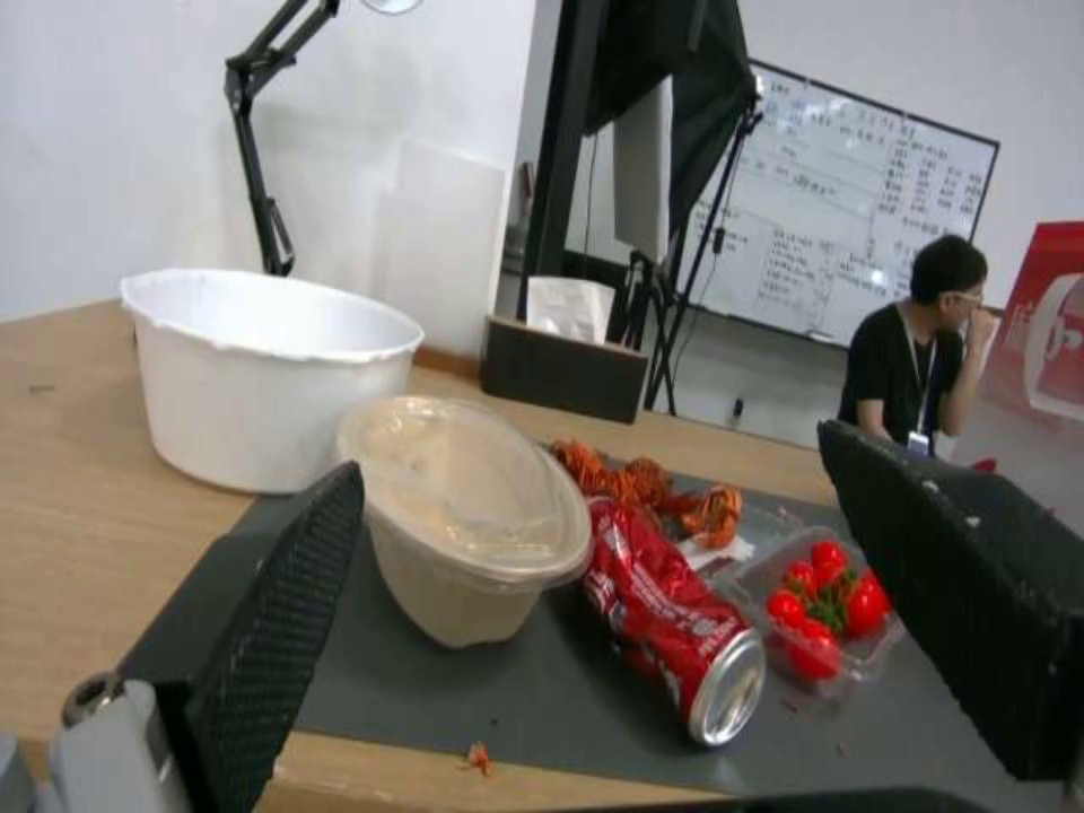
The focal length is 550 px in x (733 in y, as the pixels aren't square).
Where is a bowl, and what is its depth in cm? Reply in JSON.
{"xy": [469, 571], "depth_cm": 25.8}
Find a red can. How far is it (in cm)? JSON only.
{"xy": [679, 634], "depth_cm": 29.4}
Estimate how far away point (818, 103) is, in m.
2.560
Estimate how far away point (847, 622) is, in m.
0.414
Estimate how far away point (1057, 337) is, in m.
0.528
